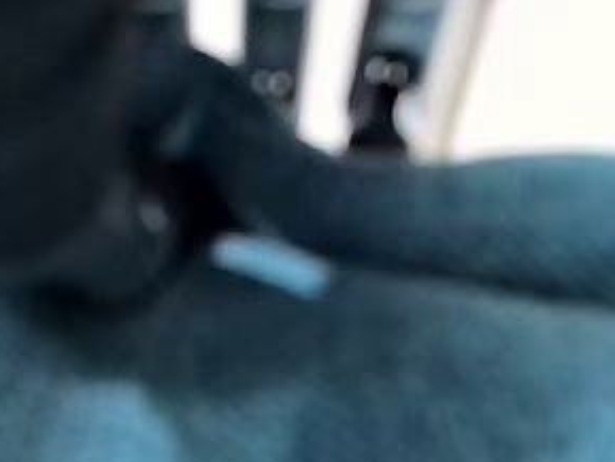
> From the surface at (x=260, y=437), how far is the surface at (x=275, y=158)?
42 millimetres
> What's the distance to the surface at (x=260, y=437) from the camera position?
80 millimetres
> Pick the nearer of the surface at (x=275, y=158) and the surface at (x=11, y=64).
The surface at (x=11, y=64)
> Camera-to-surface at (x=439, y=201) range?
100 millimetres
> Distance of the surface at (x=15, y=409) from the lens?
77 millimetres
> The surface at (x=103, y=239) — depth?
77 millimetres
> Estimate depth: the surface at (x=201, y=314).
93 millimetres
